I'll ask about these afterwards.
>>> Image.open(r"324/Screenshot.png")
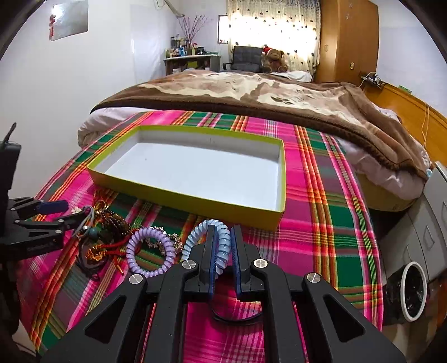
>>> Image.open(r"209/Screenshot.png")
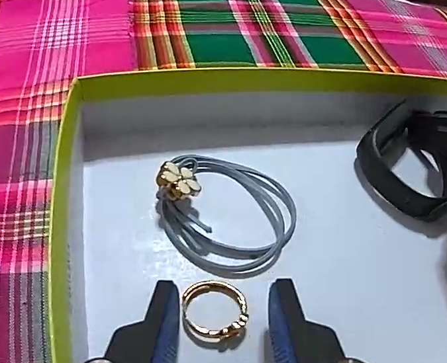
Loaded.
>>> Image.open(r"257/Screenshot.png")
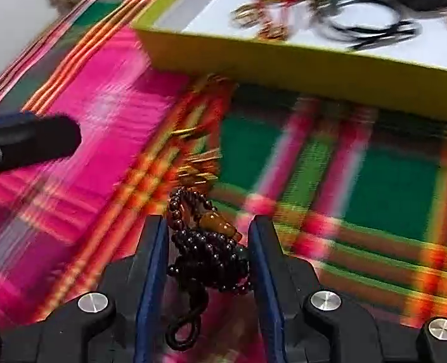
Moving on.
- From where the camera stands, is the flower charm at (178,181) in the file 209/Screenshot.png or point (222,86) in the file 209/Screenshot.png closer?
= flower charm at (178,181) in the file 209/Screenshot.png
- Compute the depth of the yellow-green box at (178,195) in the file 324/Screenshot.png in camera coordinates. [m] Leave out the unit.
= 0.169
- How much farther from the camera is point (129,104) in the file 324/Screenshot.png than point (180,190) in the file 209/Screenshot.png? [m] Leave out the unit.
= 0.451
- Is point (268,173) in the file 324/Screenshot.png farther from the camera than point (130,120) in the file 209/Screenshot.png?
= Yes.
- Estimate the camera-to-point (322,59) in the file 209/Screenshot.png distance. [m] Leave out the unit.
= 0.243
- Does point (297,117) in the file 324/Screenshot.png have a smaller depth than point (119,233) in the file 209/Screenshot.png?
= No.
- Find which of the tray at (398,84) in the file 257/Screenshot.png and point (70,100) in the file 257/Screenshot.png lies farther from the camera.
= point (70,100) in the file 257/Screenshot.png
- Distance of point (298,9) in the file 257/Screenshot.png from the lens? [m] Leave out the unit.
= 0.228
